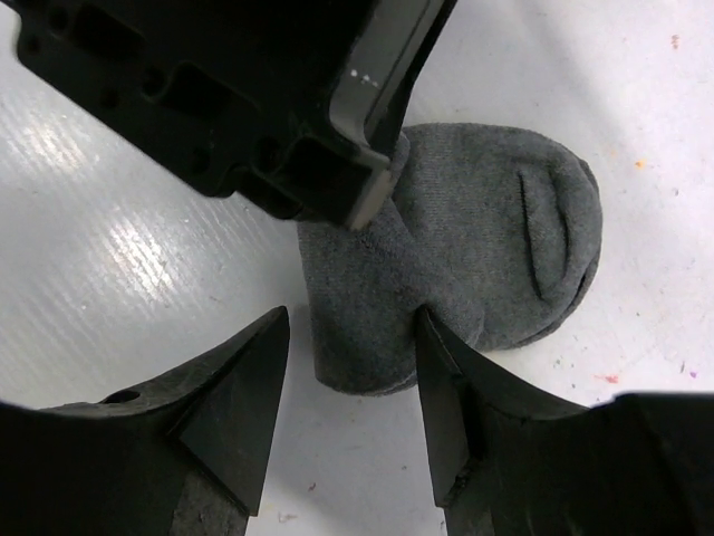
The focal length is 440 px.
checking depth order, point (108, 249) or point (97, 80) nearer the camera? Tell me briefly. It looks like point (97, 80) is nearer.
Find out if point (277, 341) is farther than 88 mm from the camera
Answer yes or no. Yes
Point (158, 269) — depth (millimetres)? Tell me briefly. It's roughly 155 mm from the lens.
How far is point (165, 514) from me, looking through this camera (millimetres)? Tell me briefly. Point (165, 514) sits about 66 mm away.
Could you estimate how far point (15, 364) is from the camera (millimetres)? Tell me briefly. Close to 148 mm.
